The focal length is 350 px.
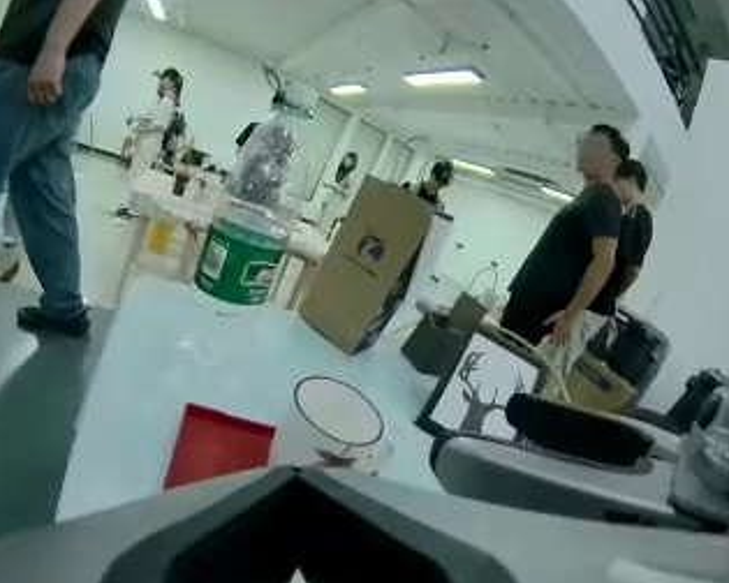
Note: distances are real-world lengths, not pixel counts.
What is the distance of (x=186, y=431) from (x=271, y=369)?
6.64 inches

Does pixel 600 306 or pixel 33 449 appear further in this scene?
pixel 600 306

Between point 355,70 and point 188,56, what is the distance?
2341mm

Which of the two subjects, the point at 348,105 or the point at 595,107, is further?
the point at 348,105

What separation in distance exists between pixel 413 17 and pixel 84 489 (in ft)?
11.494

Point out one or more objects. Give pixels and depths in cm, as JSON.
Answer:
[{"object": "cup", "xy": [339, 422], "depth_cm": 24.5}]

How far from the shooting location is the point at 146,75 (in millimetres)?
3794

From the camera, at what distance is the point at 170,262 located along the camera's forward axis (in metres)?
2.450

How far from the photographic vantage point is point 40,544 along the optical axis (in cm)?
4.1

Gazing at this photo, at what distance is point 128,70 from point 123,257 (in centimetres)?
356.3

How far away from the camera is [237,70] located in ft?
13.857

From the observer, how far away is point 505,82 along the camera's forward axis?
306.8cm

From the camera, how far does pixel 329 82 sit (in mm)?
4608

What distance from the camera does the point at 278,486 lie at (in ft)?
0.298

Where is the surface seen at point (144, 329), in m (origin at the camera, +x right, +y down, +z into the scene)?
(-0.258, 0.046, 0.359)

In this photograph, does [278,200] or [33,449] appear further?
[33,449]

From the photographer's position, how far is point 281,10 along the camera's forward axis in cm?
317.2

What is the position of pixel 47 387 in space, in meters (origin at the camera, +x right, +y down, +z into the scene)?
(-1.024, 0.326, 0.834)
